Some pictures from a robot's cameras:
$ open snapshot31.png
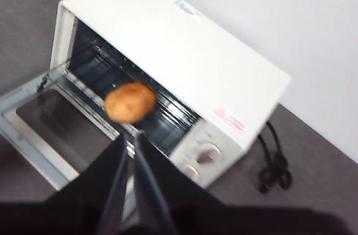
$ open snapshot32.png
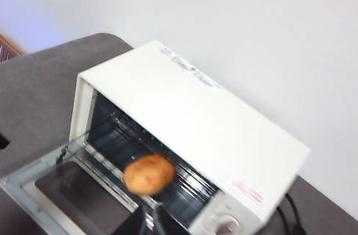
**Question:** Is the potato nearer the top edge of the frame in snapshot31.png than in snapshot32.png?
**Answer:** yes

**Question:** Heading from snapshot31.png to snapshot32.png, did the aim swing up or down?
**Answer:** up

